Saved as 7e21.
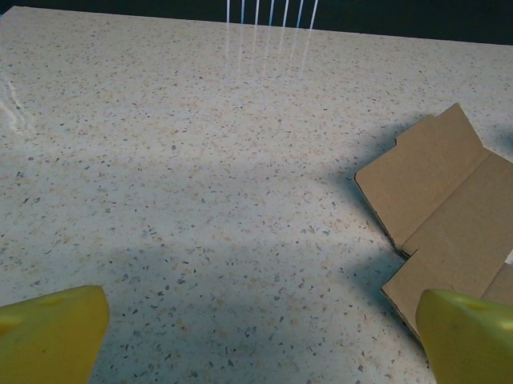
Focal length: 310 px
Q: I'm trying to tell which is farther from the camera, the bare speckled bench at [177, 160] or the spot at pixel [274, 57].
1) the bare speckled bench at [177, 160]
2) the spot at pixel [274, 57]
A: 2)
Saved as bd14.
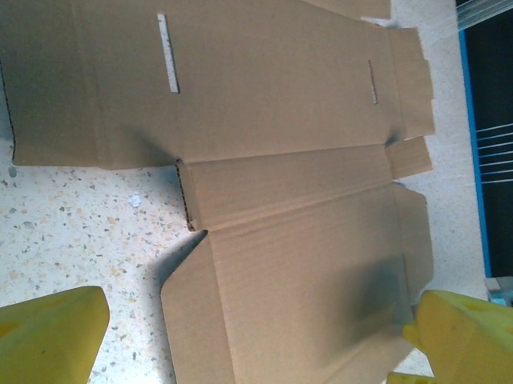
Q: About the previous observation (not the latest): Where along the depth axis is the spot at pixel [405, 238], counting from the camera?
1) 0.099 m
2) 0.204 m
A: 2)
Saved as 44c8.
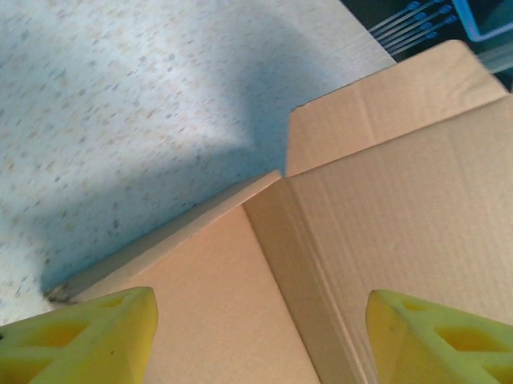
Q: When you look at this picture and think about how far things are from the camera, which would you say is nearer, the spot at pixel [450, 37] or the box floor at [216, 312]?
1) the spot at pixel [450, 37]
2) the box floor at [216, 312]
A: 2)
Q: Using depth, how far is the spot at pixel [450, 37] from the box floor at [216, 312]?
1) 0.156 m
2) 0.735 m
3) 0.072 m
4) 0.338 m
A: 2)
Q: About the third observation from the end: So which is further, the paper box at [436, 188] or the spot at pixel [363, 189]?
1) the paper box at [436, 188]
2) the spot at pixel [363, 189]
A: 1)
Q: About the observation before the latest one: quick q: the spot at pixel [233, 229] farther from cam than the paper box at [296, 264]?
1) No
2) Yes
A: 1)
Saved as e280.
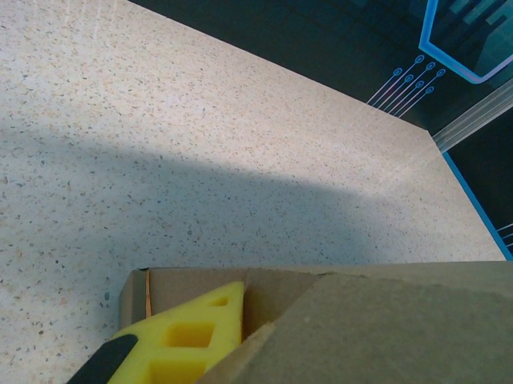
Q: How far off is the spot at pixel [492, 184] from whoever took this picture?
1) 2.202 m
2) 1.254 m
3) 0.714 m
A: 3)
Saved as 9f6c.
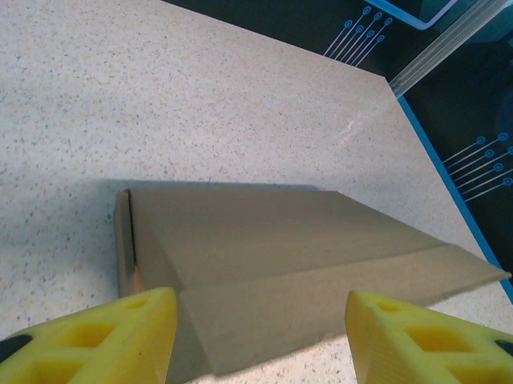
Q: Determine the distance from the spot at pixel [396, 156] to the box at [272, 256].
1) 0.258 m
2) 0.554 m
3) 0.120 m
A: 2)
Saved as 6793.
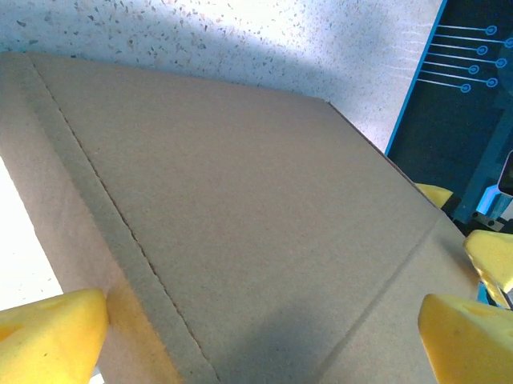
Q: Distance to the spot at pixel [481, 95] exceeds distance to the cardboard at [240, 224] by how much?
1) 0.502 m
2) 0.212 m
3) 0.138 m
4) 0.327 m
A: 1)
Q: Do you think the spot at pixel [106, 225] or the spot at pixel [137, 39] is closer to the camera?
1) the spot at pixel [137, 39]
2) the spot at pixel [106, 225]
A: 2)
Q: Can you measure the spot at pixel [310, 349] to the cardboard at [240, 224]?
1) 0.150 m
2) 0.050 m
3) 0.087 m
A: 2)
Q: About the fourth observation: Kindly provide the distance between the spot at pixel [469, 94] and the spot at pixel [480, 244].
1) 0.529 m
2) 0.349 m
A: 2)
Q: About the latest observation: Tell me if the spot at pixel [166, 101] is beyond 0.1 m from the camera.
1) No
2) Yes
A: 2)
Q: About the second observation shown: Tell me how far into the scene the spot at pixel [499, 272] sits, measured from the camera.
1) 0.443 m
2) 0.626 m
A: 2)
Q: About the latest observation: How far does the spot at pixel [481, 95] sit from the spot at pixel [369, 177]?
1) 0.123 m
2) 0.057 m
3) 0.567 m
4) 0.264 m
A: 3)
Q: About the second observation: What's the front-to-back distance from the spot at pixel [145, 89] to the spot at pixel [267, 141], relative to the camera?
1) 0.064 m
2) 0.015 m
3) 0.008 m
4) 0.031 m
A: 1)
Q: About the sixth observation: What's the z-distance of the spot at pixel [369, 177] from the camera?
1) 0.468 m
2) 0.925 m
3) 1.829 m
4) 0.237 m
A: 4)
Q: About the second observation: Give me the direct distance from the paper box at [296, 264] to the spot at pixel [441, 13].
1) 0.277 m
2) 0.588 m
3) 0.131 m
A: 2)
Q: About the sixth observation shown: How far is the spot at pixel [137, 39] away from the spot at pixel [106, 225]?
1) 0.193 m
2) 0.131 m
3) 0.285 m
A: 2)
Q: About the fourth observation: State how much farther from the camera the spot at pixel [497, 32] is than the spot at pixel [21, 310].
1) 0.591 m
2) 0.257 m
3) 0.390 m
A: 3)
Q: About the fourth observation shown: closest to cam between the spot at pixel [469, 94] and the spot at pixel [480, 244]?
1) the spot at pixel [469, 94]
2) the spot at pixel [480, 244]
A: 2)
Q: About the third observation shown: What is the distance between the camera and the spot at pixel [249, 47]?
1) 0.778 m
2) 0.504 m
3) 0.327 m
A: 3)
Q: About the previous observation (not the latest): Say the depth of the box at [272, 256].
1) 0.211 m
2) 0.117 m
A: 1)
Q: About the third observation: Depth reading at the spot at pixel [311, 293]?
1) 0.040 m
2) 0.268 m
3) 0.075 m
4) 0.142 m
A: 2)
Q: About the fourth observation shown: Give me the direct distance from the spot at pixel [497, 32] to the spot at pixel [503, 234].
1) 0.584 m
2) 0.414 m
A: 2)
